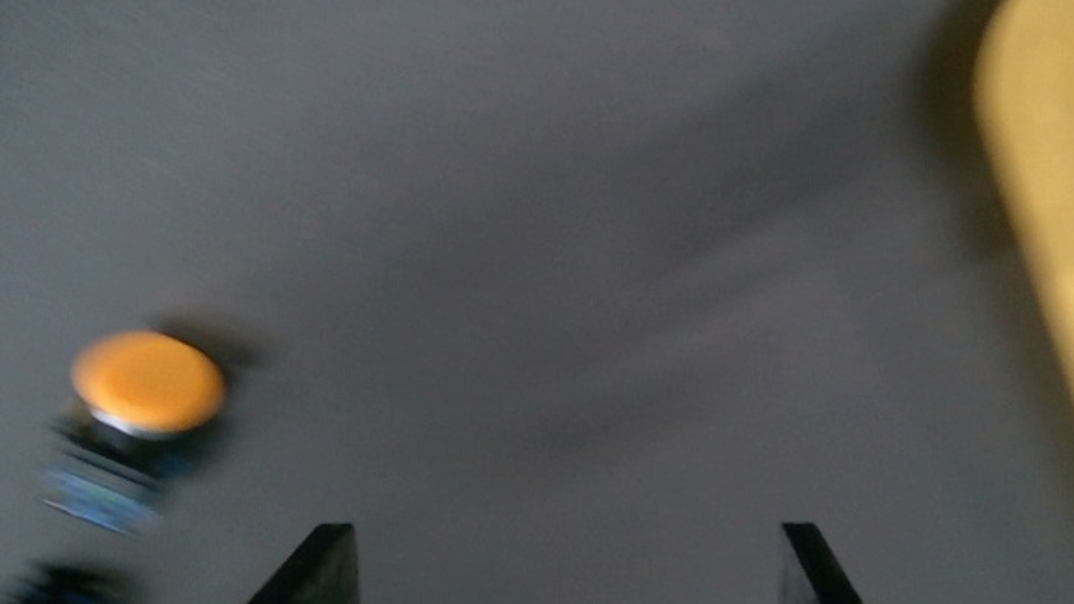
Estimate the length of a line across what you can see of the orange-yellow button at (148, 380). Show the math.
Physical size ≈ 3.4 cm
Endpoints: (129, 426), (168, 337)
Size in pixels = √((168 - 129)² + (426 - 337)²) = 97 px
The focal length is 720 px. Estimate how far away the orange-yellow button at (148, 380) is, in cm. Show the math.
Distance from the camera = focal length × physical size / size in pixels = 720 × 3.4 / 97 = 25.2 cm
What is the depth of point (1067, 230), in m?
0.205
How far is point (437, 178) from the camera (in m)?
0.234
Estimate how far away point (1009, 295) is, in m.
0.254
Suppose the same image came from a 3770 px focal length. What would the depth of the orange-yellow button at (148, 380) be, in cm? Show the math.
Distance from the camera = focal length × physical size / size in pixels = 3770 × 3.4 / 97 = 132.1 cm
